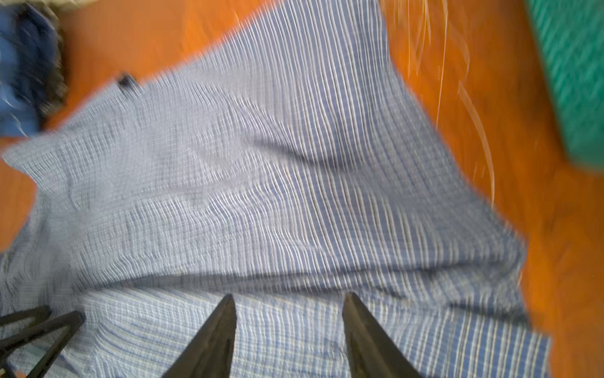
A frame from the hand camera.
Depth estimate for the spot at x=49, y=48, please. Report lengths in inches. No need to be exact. about 15 inches
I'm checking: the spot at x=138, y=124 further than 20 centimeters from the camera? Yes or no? yes
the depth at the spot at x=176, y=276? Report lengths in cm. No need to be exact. about 25 centimeters
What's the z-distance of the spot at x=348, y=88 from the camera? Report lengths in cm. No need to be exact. about 21 centimeters
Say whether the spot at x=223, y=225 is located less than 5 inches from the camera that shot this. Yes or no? no
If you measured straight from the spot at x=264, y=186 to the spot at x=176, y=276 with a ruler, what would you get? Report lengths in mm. about 144 millimeters
